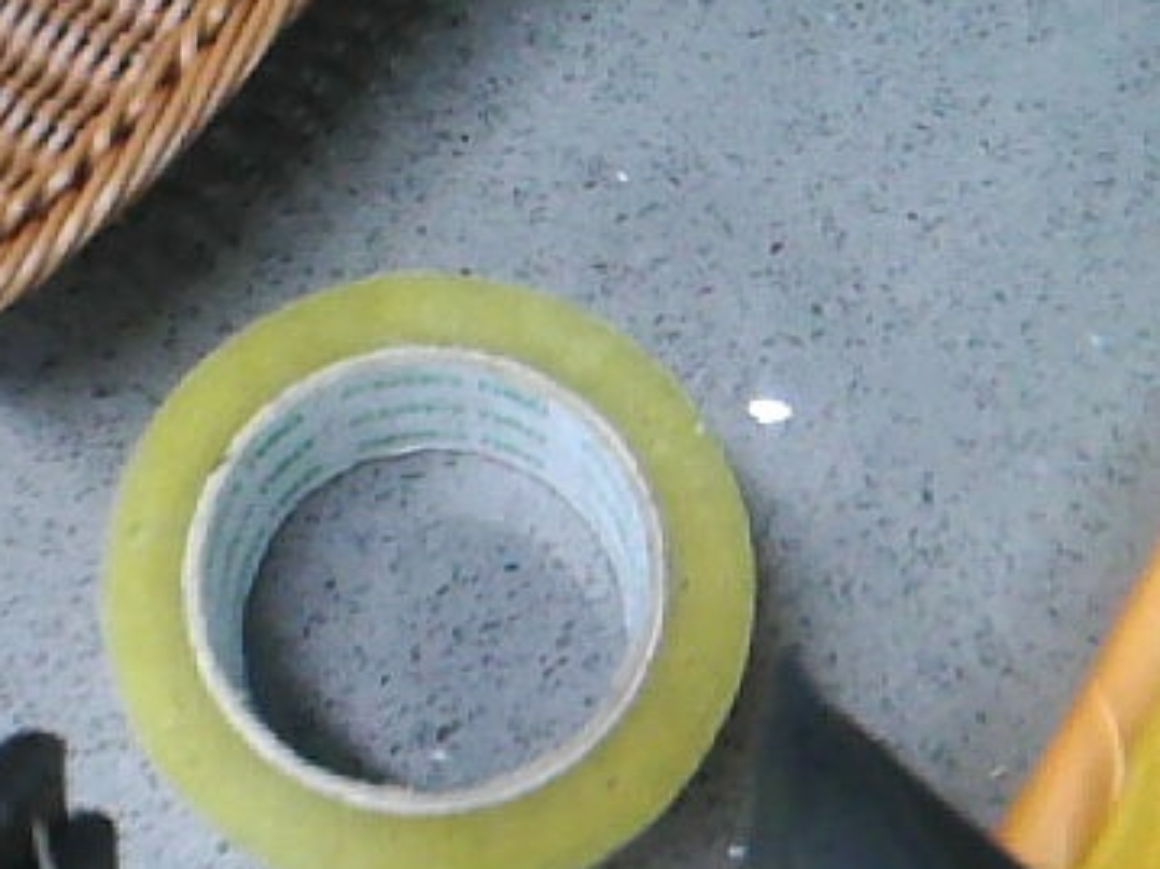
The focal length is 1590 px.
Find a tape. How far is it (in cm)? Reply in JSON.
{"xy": [411, 360], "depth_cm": 28.4}
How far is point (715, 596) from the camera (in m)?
0.265
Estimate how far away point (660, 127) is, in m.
0.350
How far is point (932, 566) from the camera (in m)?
0.311
